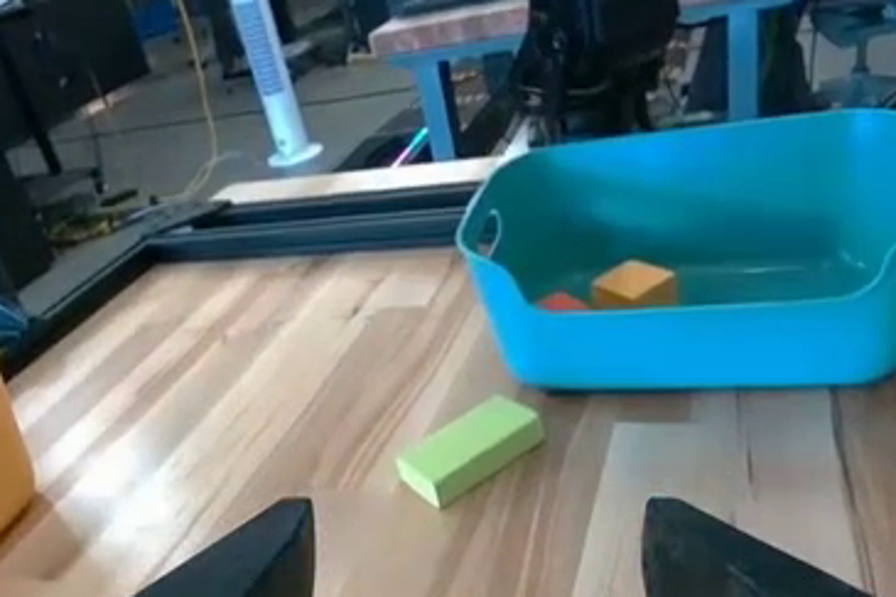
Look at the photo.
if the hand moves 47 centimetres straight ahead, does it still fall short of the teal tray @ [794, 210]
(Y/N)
N
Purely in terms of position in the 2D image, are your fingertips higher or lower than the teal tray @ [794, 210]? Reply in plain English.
The fingertips are lower in the 2D image.
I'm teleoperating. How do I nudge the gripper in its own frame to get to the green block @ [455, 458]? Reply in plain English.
In the end effector's own frame, reaching the green block @ [455, 458] takes a move of 0.6 centimetres to the right, 8.4 centimetres down and 21.4 centimetres forward.
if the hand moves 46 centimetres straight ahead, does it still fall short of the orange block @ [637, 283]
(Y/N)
N
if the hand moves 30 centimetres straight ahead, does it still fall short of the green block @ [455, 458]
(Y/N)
N
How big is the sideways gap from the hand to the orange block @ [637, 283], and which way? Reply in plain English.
Looks like 10.0 centimetres to the right.
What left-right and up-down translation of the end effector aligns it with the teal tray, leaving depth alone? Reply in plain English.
Move 18.9 centimetres to the right and 0.7 centimetres up.
